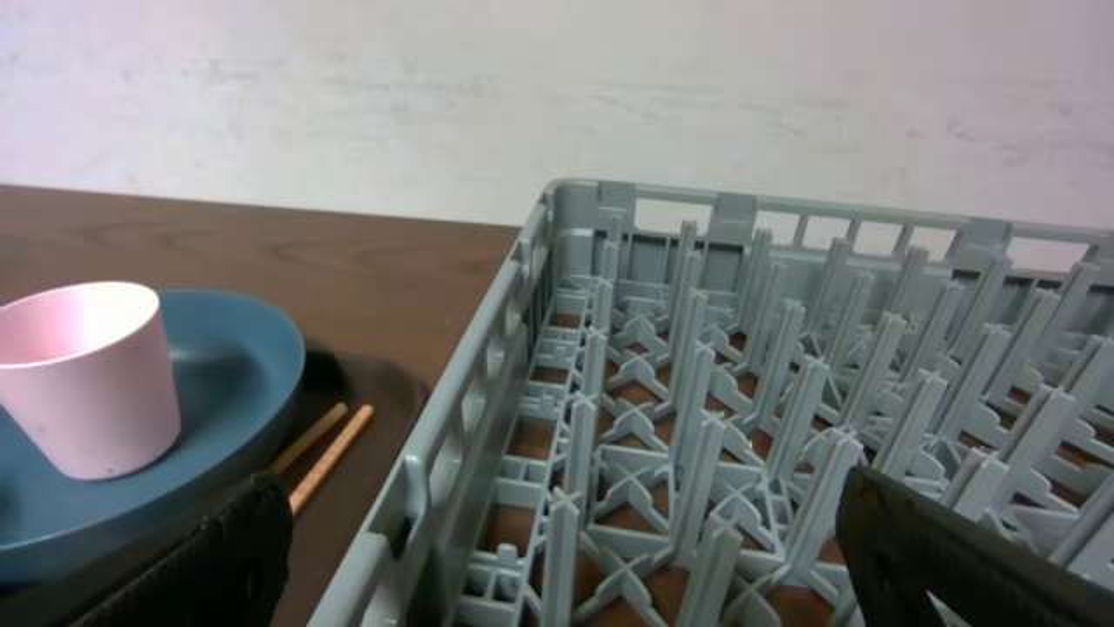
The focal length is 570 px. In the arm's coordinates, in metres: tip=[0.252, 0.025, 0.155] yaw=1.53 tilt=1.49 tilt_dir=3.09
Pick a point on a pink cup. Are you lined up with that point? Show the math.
Pink cup: pixel (87, 375)
Spot straight below the gripper: below the image
Offset right in the image ≈ -0.210 m
Offset up in the image ≈ 0.142 m
Image right, in the arm's axes = (cos(yaw), sin(yaw)) = (cos(1.53), sin(1.53)) = (0.041, 0.999)
Image up, in the arm's axes = (-sin(yaw), cos(yaw)) = (-0.999, 0.041)
Move = offset right × image right + offset up × image up = -0.210 × (0.041, 0.999) + 0.142 × (-0.999, 0.041) = (-0.150, -0.204) m
Target = tip + move = (0.252, 0.025) + (-0.150, -0.204) = (0.102, -0.179) m
Distance to move = √((-0.150)² + (-0.204)²) = 0.253 m
Lined up (within 0.02 m)? 0.253 ≥ 0.02, so no
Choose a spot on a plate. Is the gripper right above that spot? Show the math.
Plate: pixel (237, 373)
Spot straight below the gripper: below the image
Offset right in the image ≈ -0.204 m
Offset up in the image ≈ 0.237 m
Image right, in the arm's axes = (cos(yaw), sin(yaw)) = (cos(1.53), sin(1.53)) = (0.041, 0.999)
Image up, in the arm's axes = (-sin(yaw), cos(yaw)) = (-0.999, 0.041)
Move = offset right × image right + offset up × image up = -0.204 × (0.041, 0.999) + 0.237 × (-0.999, 0.041) = (-0.245, -0.194) m
Target = tip + move = (0.252, 0.025) + (-0.245, -0.194) = (0.007, -0.169) m
Distance to move = √((-0.245)² + (-0.194)²) = 0.313 m
Lined up (within 0.02 m)? 0.313 ≥ 0.02, so no
